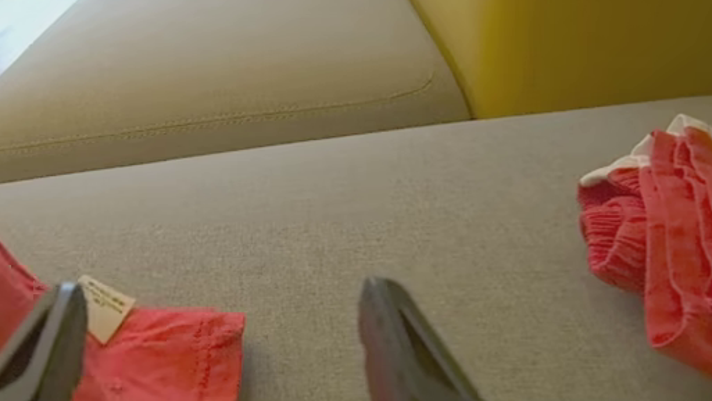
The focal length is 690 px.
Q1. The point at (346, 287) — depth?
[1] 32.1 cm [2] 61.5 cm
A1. [1]

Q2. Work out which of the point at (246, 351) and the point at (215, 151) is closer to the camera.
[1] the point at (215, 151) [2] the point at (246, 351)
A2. [2]

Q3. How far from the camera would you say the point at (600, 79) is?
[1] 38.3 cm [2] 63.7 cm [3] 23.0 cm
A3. [2]

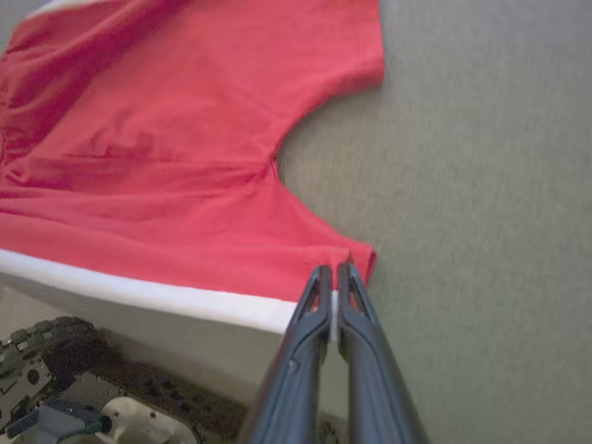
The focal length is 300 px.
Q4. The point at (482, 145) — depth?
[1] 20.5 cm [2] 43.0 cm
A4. [1]

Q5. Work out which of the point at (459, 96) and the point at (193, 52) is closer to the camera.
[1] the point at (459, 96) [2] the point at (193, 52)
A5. [1]

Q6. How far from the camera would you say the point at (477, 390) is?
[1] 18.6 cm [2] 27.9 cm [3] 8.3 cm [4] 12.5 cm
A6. [1]

